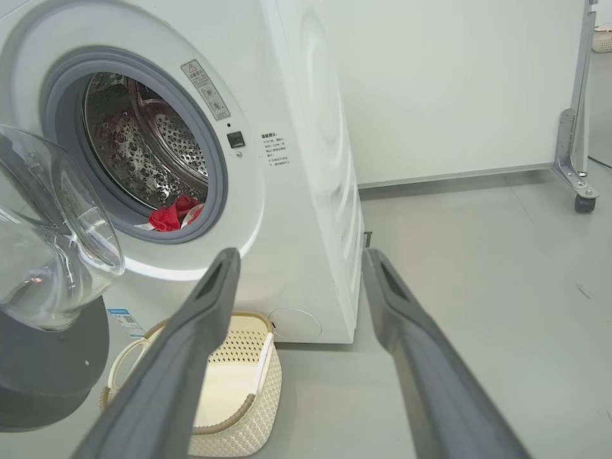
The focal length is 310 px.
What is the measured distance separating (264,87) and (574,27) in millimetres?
840

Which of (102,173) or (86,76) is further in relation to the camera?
(102,173)

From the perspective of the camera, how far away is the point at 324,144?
1.762 feet

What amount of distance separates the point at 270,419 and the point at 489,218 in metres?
0.782

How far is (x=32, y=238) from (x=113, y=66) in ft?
0.828

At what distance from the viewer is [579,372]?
0.488 metres

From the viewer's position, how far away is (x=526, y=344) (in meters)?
0.552

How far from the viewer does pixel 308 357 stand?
64.1cm

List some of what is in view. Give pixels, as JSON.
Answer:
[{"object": "steel drum", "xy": [148, 147]}]

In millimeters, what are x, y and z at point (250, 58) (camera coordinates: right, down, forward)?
(-66, -198, 375)

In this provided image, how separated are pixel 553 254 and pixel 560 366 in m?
0.315

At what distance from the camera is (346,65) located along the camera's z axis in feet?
2.993

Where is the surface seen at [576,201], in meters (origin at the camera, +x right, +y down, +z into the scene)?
(0.695, -0.073, 0.829)

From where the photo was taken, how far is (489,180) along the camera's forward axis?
1079 mm

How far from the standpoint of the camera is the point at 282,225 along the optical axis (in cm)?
48.8

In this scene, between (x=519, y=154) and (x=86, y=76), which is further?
(x=519, y=154)

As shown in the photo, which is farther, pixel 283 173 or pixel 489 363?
pixel 489 363

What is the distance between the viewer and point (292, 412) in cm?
54.3
